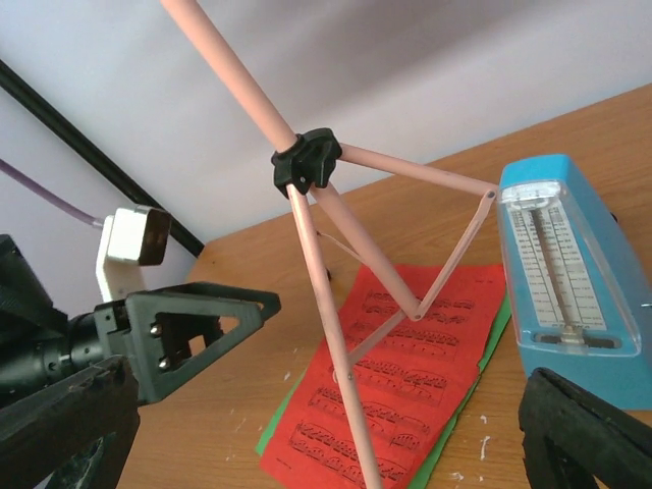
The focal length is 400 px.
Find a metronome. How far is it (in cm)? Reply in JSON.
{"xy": [578, 285], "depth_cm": 25.4}
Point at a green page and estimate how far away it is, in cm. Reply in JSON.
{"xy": [433, 457], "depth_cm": 35.1}
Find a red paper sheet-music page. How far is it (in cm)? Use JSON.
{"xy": [420, 372], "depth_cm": 41.8}
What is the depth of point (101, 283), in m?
0.271
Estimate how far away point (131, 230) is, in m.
0.272
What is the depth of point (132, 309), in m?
0.238
